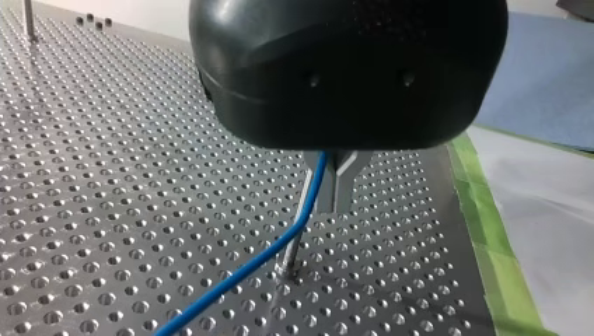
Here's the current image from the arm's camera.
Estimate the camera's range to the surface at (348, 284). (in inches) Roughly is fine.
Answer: 12 in, roughly.
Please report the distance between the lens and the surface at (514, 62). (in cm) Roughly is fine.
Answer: 84 cm from the camera.
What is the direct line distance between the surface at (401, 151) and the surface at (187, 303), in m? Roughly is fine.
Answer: Best guess: 0.34 m.
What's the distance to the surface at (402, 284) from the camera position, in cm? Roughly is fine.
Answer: About 32 cm.
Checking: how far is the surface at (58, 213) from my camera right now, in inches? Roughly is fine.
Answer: Somewhere near 12 in.
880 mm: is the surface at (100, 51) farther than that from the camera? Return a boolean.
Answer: False
